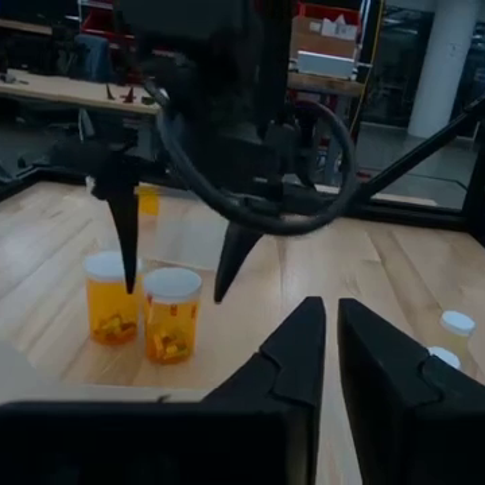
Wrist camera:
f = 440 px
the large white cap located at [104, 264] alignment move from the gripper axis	Left by 0.167 metres, down by 0.077 metres
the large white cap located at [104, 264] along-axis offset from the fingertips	0.226 metres
